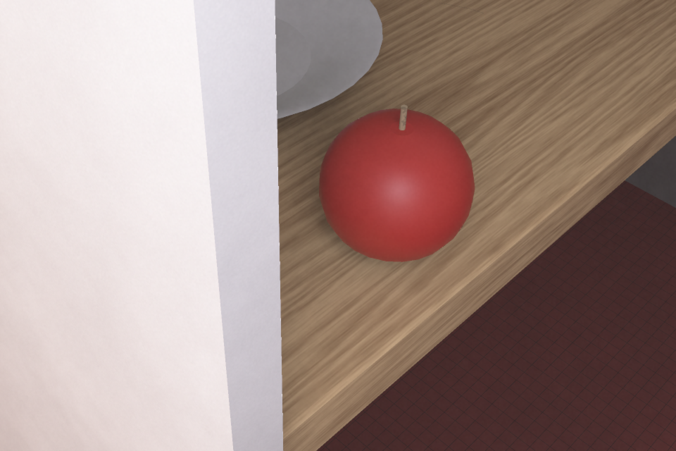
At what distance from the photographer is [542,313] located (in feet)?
4.74

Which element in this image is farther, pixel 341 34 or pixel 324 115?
pixel 341 34

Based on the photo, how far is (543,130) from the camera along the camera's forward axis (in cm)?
43.9

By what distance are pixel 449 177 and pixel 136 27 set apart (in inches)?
7.00

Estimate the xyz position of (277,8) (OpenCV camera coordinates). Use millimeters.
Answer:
(-34, -122, 502)

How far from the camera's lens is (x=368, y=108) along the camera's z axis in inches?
17.63

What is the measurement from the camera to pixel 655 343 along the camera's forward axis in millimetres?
1405

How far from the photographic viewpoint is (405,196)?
33.1 centimetres

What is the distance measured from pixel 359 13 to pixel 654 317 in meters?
1.12

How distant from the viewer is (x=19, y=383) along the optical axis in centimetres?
43.1

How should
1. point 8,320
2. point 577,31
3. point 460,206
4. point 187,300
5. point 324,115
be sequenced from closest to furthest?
point 187,300
point 460,206
point 8,320
point 324,115
point 577,31

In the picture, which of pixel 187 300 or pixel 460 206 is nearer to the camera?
pixel 187 300

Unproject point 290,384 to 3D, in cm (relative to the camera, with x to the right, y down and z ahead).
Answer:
(-1.7, 5.8, 32.4)

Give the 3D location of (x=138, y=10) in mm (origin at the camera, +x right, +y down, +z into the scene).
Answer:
(-40, -43, 177)

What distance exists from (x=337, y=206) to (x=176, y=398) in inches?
4.06

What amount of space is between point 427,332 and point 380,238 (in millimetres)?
47

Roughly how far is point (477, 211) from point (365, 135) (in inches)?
3.12

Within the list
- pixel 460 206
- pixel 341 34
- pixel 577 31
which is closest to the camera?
pixel 460 206

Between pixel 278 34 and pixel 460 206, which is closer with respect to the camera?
pixel 460 206

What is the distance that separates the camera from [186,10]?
0.17 metres

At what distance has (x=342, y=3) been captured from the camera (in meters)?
0.49

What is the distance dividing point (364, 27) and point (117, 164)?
0.27 m

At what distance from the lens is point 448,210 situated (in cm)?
33.9
